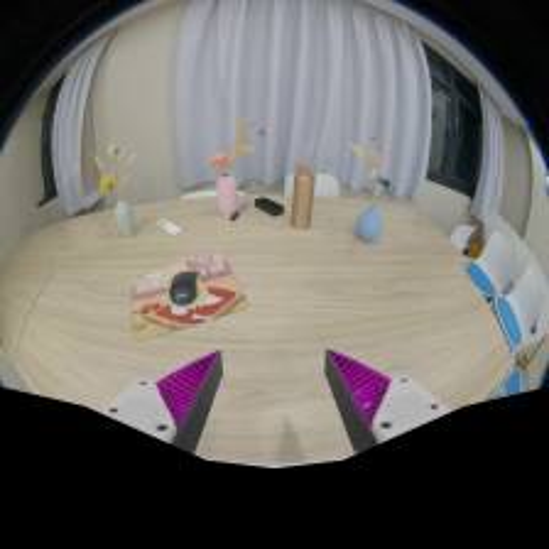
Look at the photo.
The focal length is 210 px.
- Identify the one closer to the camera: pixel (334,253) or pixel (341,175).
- It's pixel (334,253).
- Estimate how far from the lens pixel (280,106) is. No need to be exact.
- Roughly 91 cm.
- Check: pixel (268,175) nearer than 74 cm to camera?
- No.
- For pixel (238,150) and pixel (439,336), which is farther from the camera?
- That would be pixel (238,150).
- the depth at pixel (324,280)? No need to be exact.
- Roughly 51 cm from the viewpoint.
